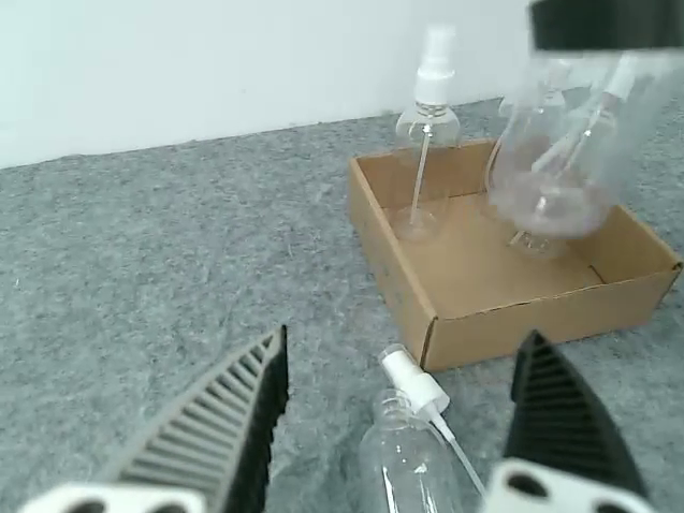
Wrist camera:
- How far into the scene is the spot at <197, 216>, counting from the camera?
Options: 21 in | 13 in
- 13 in
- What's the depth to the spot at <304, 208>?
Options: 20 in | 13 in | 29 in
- 13 in
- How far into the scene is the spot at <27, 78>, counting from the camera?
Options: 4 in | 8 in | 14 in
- 14 in
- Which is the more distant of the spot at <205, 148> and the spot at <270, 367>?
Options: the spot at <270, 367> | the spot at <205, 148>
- the spot at <205, 148>
